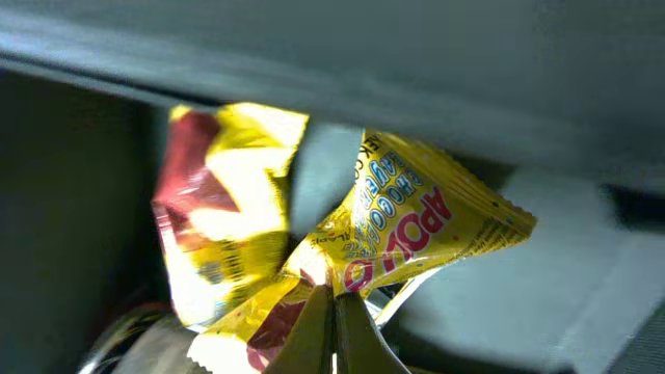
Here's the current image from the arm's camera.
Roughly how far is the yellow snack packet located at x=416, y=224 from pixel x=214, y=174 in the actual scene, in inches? ~2.3 inches
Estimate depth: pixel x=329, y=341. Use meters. ~0.068 meters
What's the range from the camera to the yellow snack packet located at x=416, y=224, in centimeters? ~8.9 centimeters
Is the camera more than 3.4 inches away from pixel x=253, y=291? Yes
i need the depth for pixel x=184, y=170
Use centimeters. ~9.6 centimeters
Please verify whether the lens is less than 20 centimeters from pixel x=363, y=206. Yes
